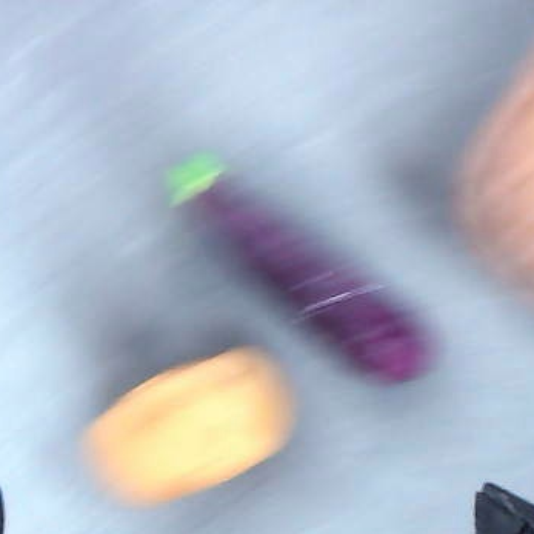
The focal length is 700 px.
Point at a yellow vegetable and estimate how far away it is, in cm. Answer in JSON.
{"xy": [202, 422], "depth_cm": 30.4}
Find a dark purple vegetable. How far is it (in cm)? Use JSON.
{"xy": [339, 302], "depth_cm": 32.3}
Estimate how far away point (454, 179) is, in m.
0.369
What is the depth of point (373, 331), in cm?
31.8
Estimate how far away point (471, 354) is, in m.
0.346
